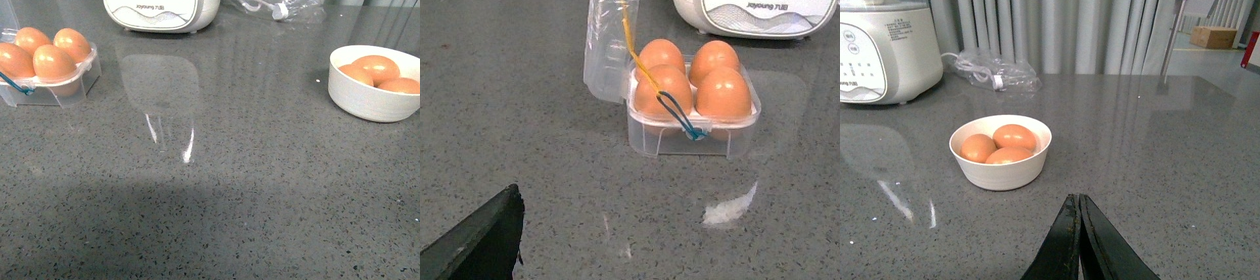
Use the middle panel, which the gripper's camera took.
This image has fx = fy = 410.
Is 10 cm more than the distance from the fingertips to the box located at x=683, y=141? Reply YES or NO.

NO.

